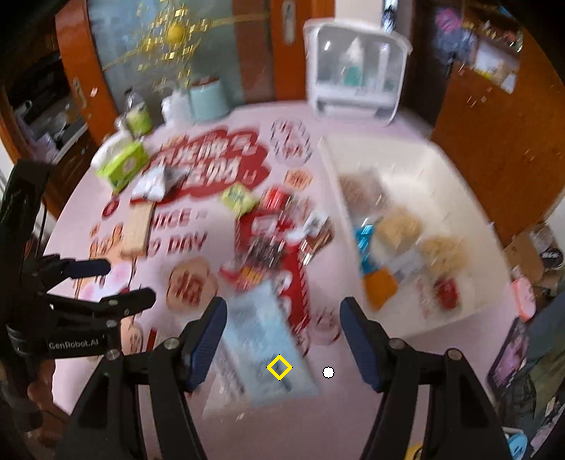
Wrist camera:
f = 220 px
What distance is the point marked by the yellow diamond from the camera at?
About 20.6 cm.
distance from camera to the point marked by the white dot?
About 21.9 cm.
